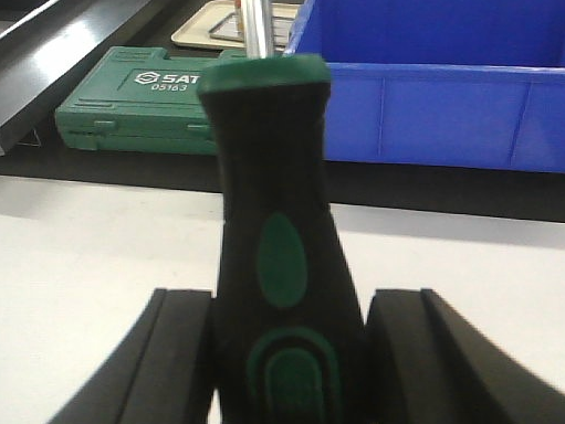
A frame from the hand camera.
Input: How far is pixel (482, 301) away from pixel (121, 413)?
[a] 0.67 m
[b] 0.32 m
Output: a
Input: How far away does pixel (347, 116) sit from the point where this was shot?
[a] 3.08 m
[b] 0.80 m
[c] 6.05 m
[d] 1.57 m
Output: b
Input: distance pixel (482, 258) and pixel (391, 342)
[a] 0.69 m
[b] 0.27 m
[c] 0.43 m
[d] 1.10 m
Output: a
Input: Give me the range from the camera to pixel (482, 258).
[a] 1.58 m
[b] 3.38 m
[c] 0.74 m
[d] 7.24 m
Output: c
